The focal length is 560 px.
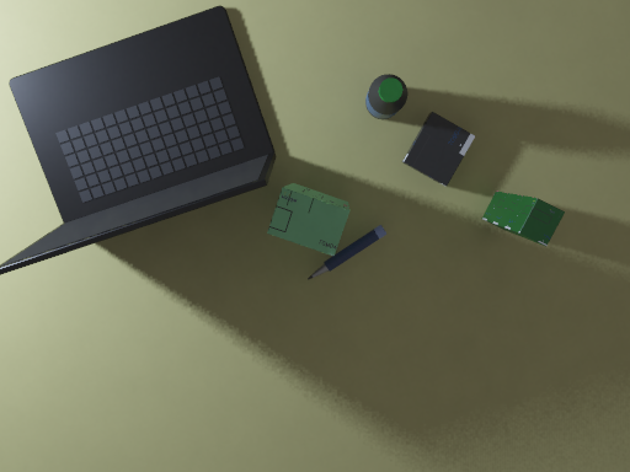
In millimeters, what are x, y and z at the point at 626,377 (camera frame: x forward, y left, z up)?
(891, -504, -230)

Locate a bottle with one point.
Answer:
(385, 96)

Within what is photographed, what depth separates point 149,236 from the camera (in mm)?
896

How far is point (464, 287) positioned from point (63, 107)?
26.52 inches

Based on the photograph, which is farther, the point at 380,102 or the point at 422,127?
the point at 422,127

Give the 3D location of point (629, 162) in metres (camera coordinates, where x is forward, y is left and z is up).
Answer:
(0.848, -0.485, 0.113)

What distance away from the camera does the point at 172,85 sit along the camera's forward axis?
853mm

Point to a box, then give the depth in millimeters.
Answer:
(438, 149), 831 millimeters

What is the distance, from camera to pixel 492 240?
2.863ft

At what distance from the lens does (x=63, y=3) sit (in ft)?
2.812

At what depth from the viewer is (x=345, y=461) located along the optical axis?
92.9cm

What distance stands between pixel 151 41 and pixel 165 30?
1.03 inches

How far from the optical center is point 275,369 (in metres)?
0.914

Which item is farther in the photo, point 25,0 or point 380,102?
point 25,0

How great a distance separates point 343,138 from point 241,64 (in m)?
0.187

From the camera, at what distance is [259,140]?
85.8 centimetres

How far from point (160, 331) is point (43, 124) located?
0.362m

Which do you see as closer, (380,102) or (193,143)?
(380,102)

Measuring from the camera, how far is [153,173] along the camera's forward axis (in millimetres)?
870
